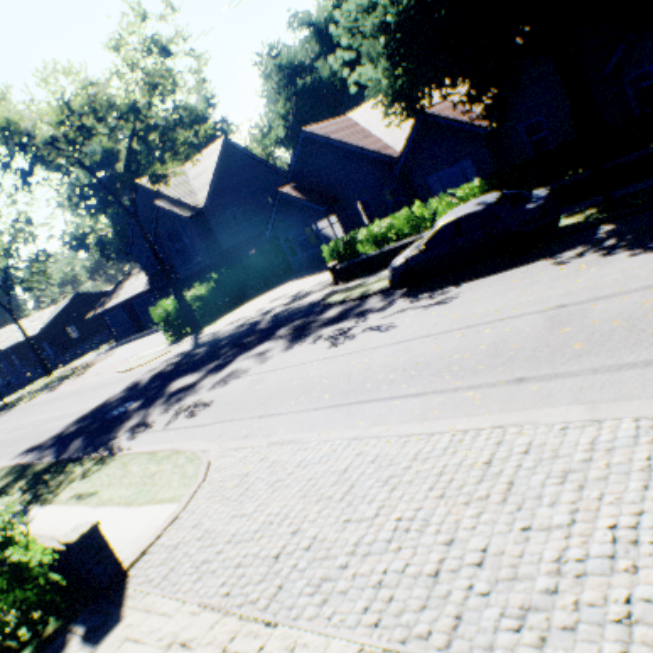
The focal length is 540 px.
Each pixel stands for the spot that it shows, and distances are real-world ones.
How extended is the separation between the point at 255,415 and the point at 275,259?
28.4 metres

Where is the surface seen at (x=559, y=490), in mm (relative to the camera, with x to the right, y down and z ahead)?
(2214, 1573, 5340)

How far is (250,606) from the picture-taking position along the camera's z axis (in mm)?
5763

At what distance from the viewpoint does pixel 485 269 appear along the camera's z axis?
1491cm

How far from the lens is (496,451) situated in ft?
21.1

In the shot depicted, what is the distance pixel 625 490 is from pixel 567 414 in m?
1.67

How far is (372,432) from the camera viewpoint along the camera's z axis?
8.40m

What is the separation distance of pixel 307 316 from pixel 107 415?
8303mm

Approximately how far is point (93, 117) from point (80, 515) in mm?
25514

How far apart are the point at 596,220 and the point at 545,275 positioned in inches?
130

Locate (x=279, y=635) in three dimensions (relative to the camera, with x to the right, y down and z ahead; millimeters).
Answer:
(-474, 2995, 5186)

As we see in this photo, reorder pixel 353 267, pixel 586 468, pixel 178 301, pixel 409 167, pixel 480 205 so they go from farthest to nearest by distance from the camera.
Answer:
1. pixel 178 301
2. pixel 409 167
3. pixel 353 267
4. pixel 480 205
5. pixel 586 468

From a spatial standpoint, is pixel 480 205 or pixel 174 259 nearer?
pixel 480 205

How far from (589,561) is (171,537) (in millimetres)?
5848

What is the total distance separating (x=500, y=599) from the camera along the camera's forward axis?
14.7ft

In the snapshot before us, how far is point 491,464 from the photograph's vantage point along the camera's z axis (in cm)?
621

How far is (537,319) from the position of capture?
32.3 feet

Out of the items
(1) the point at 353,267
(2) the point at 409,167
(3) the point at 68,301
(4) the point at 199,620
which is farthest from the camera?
(3) the point at 68,301

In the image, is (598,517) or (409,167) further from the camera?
(409,167)

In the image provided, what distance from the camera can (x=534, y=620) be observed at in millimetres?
4198

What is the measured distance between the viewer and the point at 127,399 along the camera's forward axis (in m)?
20.8

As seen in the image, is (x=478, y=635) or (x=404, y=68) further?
(x=404, y=68)

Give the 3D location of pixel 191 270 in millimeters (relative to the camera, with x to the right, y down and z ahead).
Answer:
(-10532, -4305, 41065)
